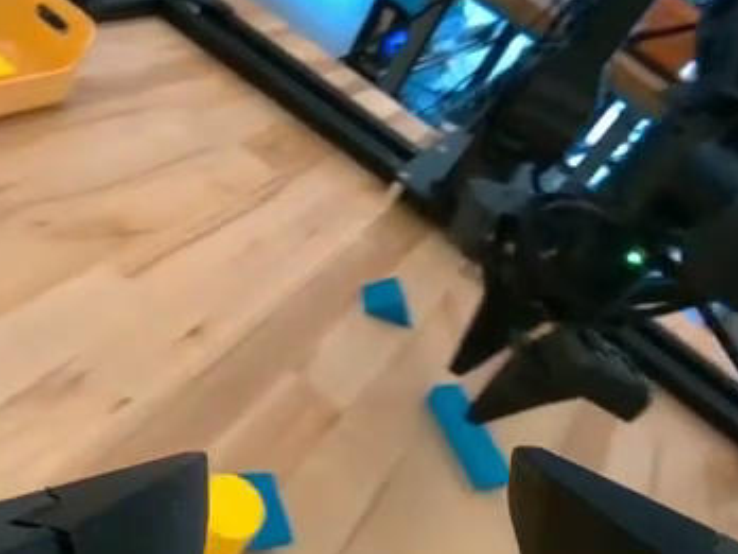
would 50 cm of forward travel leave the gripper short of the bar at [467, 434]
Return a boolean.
False
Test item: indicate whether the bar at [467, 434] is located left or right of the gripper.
The bar at [467, 434]? right.
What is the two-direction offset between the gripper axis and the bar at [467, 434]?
Move the gripper 10.5 cm right and 14.8 cm down.
